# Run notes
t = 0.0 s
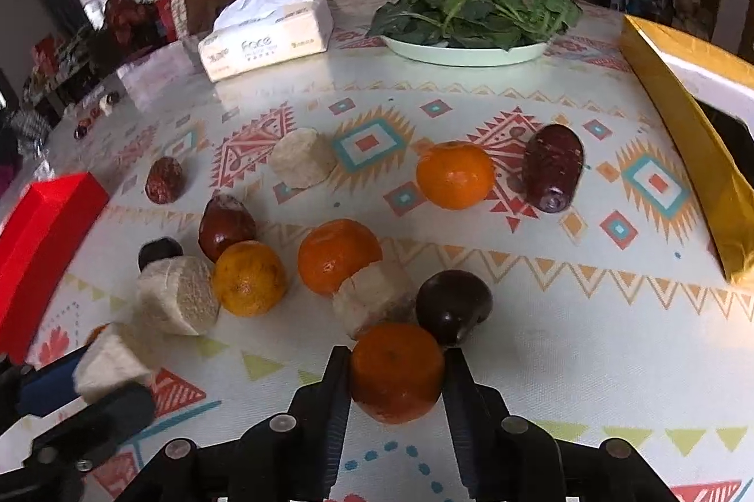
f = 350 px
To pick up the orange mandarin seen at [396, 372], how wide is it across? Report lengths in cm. 2.9 cm
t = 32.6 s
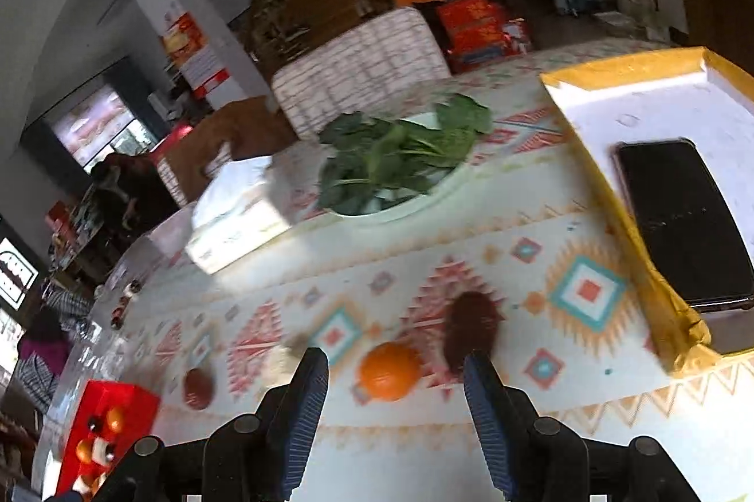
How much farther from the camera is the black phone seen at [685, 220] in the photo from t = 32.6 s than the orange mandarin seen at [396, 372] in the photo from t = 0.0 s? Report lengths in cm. 6.5 cm
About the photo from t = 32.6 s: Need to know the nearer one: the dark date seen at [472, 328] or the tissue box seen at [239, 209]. the dark date
